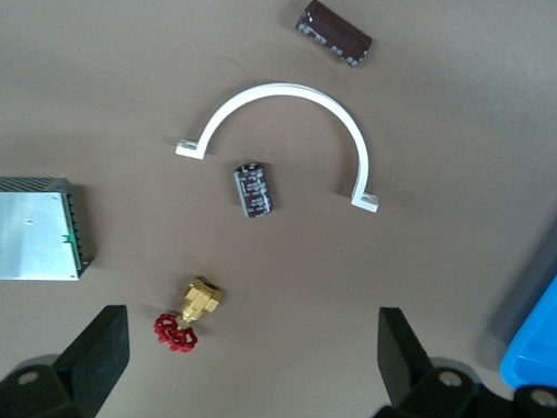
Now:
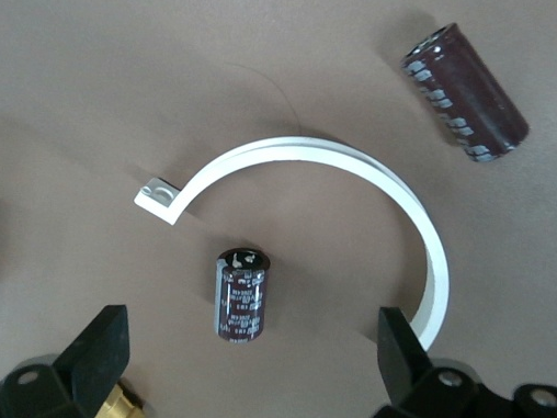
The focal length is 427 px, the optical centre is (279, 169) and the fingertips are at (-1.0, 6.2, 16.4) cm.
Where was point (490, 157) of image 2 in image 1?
[356, 61]
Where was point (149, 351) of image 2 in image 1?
[212, 251]
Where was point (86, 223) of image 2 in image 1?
[149, 182]
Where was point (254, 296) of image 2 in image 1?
[260, 185]
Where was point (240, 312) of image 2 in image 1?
[256, 196]
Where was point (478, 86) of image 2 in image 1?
[336, 26]
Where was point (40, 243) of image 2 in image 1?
[124, 205]
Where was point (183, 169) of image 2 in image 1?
[196, 128]
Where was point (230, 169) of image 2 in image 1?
[224, 116]
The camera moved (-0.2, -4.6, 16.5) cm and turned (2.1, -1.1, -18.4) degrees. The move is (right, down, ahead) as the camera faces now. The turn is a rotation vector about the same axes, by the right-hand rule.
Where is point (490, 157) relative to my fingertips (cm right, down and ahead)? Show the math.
In image 1: (356, 61)
Lens distortion: small
With the camera's turn undone = (356, 61) rotated by (-2.1, 1.1, 18.4) degrees = (391, 108)
Shift in x = 391 - 490 = -99 px
Pixels from centre = 391 - 279 = 112 px
Depth = (focal length * move right - pixels from centre * move ahead) / shift = (427 * (-0.2) - 112 * 16.5) / (-99) = (-85.4 - 1848) / (-99) = -1933.4 / (-99) = 19.5 cm
Right of the camera = (x - centre x) * depth / focal length = (490 - 279) * 19.5 / 427 = 9.6 cm
Down from the camera = (y - centre y) * depth / focal length = (157 - 169) * 19.5 / 427 = -0.5 cm
Offset = (right, down, depth) - fingertips = (9.6, -0.5, 19.5) - (-1.0, 6.2, 16.4) = (10.6, -6.7, 3.1) cm
If I closed now, would that point be between the fingertips? no
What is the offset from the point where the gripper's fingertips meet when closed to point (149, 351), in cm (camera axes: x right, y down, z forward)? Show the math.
In image 1: (212, 251)
Lens distortion: small
With the camera's turn undone = (212, 251) rotated by (-2.1, 1.1, 18.4) degrees = (195, 243)
Shift in y = 243 - 351 = -108 px
Pixels from centre = 243 - 169 = 74 px
Depth = (focal length * move down - pixels from centre * move ahead) / shift = (427 * (-4.6) - 74 * 16.5) / (-108) = (-1964.2 - 1221) / (-108) = -3185.2 / (-108) = 29.5 cm
Right of the camera ~ -9.1 cm
Down from the camera ~ 12.7 cm
Offset = (right, down, depth) - fingertips = (-9.1, 12.7, 29.5) - (-1.0, 6.2, 16.4) = (-8.1, 6.5, 13.1) cm
If I closed now, would that point be between the fingertips? no
